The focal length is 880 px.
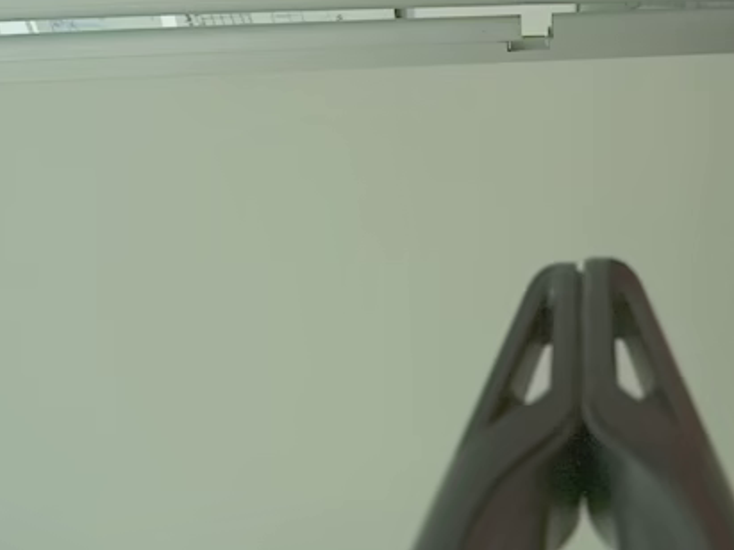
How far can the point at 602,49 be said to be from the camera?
71.1 centimetres

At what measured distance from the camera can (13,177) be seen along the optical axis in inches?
34.02

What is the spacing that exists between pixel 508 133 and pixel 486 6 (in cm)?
11.7

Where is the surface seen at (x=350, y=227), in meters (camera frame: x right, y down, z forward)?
(-0.012, -0.045, 0.854)

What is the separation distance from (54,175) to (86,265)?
0.330ft

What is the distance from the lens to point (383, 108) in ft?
2.538

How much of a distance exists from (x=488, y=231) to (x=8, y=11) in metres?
0.444

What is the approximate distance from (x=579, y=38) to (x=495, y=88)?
3.33 inches

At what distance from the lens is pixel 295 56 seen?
75.5 centimetres

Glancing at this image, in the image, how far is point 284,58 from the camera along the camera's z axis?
759 mm

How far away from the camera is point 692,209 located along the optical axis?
2.601 ft

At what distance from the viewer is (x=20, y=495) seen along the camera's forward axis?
3.749 ft

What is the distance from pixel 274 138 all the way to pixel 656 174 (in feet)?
1.137

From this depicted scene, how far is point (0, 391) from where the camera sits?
1.039m

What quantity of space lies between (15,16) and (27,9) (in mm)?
13

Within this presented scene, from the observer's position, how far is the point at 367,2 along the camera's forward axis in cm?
72.5

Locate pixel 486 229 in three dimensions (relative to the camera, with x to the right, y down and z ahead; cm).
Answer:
(11.5, -4.3, 83.7)

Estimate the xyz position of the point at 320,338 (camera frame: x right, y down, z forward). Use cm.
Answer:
(-4.3, 6.5, 94.4)
